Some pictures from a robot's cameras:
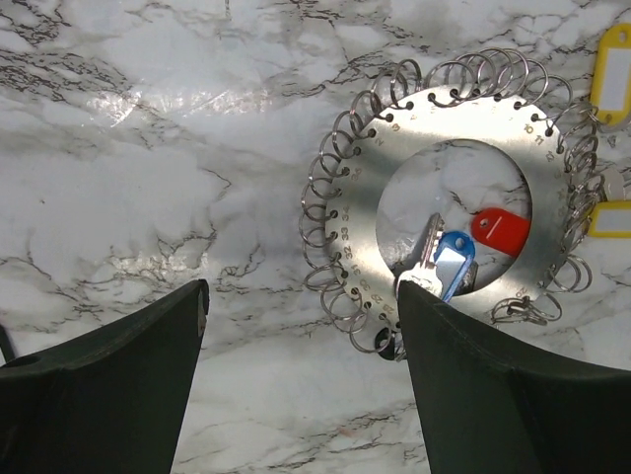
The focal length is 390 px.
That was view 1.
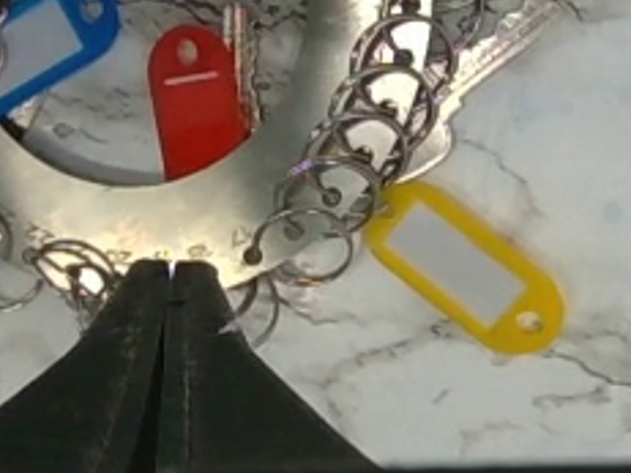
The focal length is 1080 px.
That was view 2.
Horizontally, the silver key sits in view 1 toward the right.
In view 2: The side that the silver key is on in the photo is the right.
